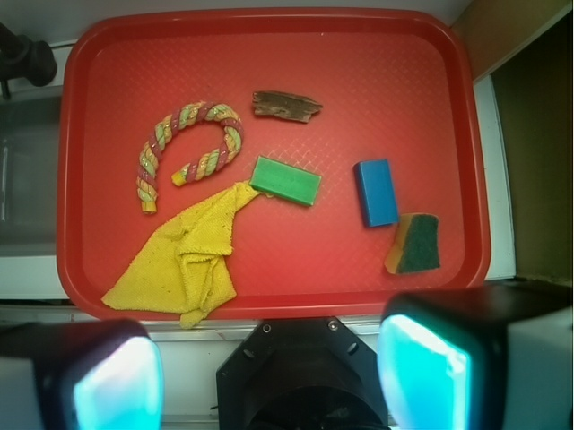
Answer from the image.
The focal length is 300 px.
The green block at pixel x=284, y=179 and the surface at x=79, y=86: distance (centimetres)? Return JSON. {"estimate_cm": 22.4}
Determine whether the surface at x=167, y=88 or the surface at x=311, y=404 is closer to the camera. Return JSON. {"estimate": "surface at x=311, y=404"}
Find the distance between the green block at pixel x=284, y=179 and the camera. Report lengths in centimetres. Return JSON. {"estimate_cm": 25.7}
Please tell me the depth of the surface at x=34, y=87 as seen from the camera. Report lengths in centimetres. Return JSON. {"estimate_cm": 28.8}
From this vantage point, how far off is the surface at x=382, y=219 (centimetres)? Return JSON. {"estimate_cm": 25.7}
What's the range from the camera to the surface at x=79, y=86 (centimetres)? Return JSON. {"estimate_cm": 27.7}
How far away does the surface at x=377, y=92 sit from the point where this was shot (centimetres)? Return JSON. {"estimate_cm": 27.8}
